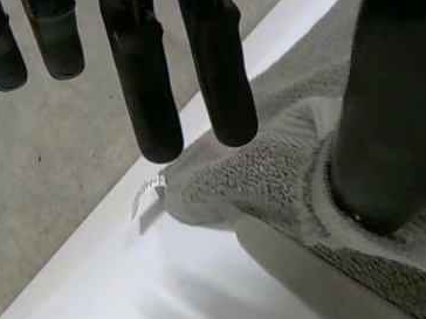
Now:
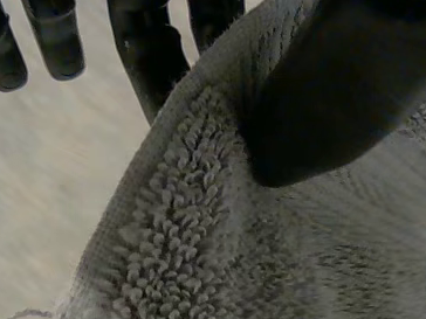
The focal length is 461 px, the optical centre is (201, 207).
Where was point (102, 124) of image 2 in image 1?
[75, 103]
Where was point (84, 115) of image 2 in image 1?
[59, 94]
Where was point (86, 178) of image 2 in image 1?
[59, 150]
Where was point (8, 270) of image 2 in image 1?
out of view
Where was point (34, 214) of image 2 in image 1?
[12, 180]
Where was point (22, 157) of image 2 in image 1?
[3, 129]
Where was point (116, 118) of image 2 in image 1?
[87, 98]
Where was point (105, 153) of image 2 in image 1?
[77, 129]
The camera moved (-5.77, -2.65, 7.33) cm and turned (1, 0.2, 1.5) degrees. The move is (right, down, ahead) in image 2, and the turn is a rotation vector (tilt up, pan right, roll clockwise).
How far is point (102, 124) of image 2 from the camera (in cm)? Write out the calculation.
Match in image 1: (75, 103)
Lens distortion: small
Corrected for the turn = (75, 103) rotated by (-1, -0.2, -1.5) degrees = (71, 115)
Disparity in x = 71 - 102 = -31 px
Pixels from centre = 71 - 201 = -130 px
Depth = (focal length × move right - pixels from centre × move ahead) / disparity = (461 × (-5.77) - (-130) × 7.33) / (-31) = (-2659.97 - (-952.9)) / (-31) = -1707.07 / (-31) = 55.1 cm
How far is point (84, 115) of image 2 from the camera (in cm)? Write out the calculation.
Match in image 1: (59, 94)
Lens distortion: small
Corrected for the turn = (59, 94) rotated by (-1, -0.2, -1.5) degrees = (55, 106)
Disparity in x = 55 - 84 = -29 px
Pixels from centre = 55 - 201 = -146 px
Depth = (focal length × move right - pixels from centre × move ahead) / disparity = (461 × (-5.77) - (-146) × 7.33) / (-29) = (-2659.97 - (-1070.18)) / (-29) = -1589.79 / (-29) = 54.8 cm
